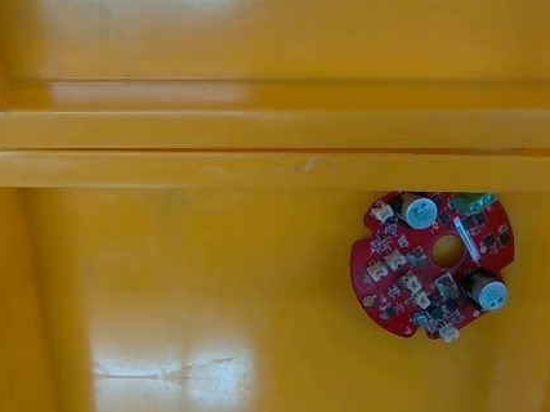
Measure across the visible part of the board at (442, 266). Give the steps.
True size ≈ 8.7 cm
Edge pixels: (349, 265), (504, 268)
Size in the image = √((504 - 349)² + (268 - 265)²) = 155 px
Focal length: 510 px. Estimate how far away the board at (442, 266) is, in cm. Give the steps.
Distance = focal length × true size / size in the image = 510 × 8.7 / 155 = 28.6 cm
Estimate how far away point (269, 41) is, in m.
0.24
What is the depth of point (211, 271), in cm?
27.8
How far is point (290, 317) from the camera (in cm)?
28.7
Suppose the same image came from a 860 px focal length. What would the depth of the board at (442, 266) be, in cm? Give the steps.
Distance = focal length × true size / size in the image = 860 × 8.7 / 155 = 48.3 cm
